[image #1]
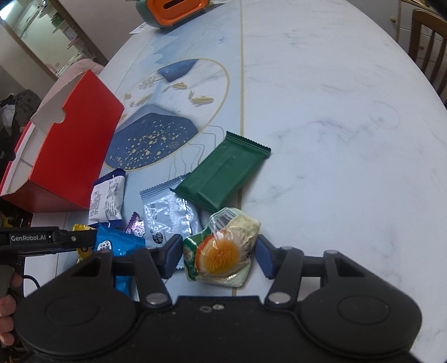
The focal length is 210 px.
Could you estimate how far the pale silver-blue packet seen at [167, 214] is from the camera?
Approximately 183 mm

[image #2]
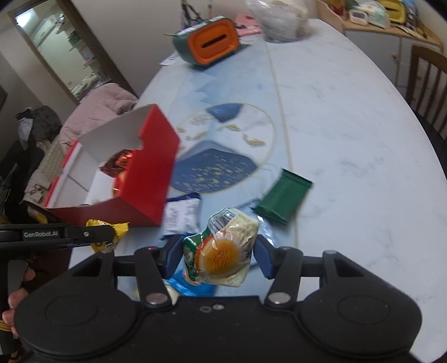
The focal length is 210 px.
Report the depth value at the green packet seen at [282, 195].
Approximately 274 mm

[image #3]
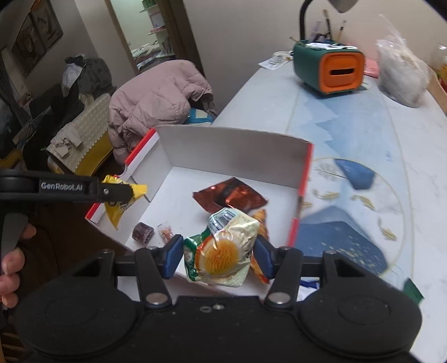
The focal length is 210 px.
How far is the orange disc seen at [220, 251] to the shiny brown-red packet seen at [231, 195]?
Approximately 168 mm

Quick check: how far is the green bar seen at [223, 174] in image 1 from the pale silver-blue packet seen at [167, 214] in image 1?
Approximately 62 mm

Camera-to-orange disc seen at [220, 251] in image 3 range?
Approximately 122 mm

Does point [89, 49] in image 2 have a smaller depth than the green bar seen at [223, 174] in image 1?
No

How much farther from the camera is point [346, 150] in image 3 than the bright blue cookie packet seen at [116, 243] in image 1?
186 mm

